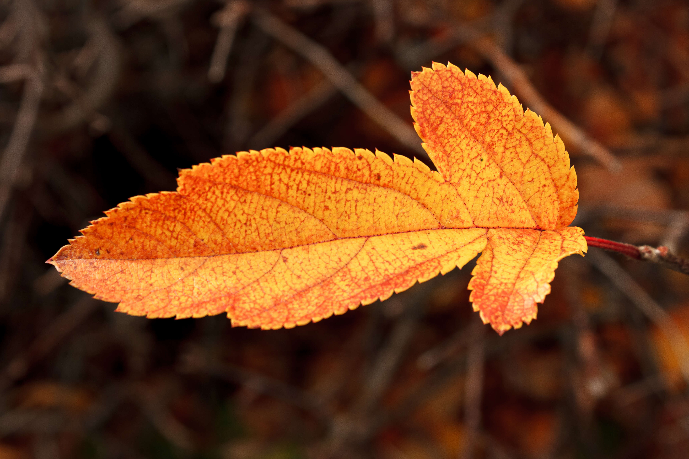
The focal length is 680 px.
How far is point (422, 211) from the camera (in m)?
0.09
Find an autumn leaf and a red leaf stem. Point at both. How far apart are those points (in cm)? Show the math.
Autumn leaf: at (350, 220), depth ≈ 9.0 cm
Red leaf stem: at (614, 246), depth ≈ 8.8 cm
Gap in the image plane ≈ 3.4 cm
Depth gap = 9.0 - 8.8 = 0.2 cm
Total distance = sqrt(gap in the image plane^2 + depth gap^2) = sqrt(3.4^2 + 0.2^2) = 3.4 cm
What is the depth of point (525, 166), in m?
0.09
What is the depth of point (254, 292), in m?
0.09
